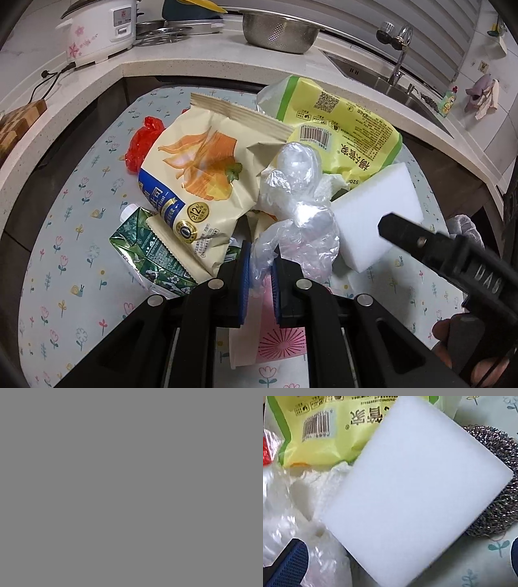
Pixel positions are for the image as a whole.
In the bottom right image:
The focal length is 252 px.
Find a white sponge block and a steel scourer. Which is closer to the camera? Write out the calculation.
White sponge block: pixel (418, 490), depth ≈ 12.1 cm
Steel scourer: pixel (517, 489), depth ≈ 14.8 cm
Comparison: 12.1 < 14.8
Answer: white sponge block
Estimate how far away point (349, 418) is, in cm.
17.9
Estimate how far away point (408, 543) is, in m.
0.124
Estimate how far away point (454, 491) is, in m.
0.115
